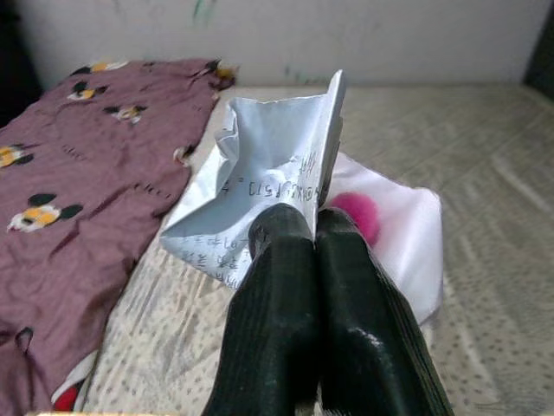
How far away does point (186, 165) sit from the point where this was shot?
1) 275.6 cm
2) 187.3 cm
3) 86.6 cm
4) 127.4 cm
3)
I'd like the distance from the camera to point (394, 123).
1) 104.1 cm
2) 199.7 cm
1)
Tell me how far into the scene point (169, 185) sits, measured from the camera.
1) 80.1 cm
2) 118.5 cm
1)
Point (67, 85) closer than 160 cm to the lens?
1) Yes
2) No
1)
